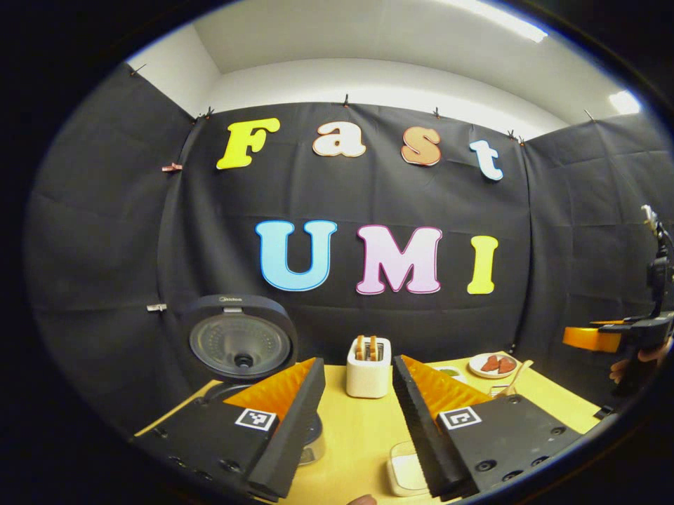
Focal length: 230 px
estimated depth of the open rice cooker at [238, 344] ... 39 centimetres.
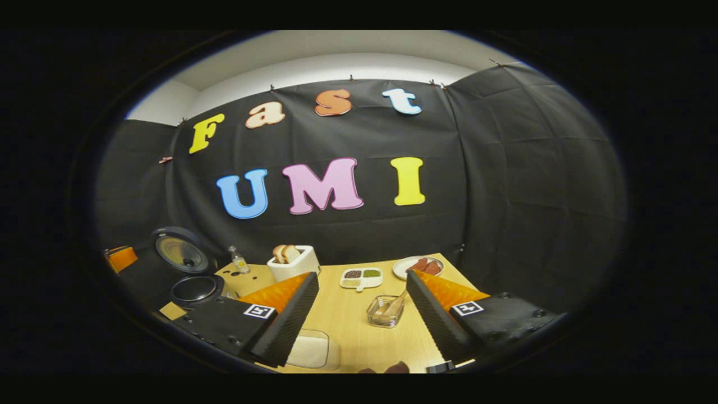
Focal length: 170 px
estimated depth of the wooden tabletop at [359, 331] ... 34 centimetres.
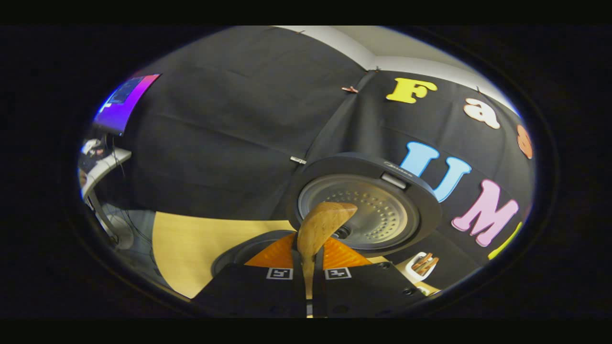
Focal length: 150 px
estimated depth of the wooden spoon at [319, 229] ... 11 centimetres.
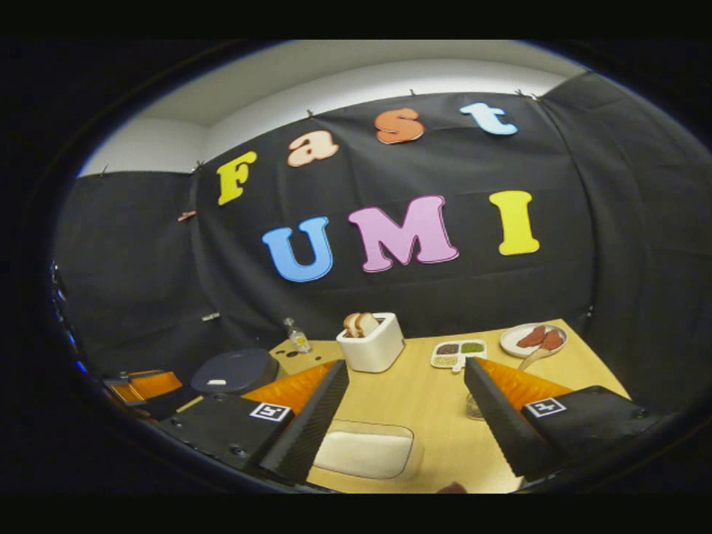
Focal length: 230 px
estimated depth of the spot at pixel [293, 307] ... 100 centimetres.
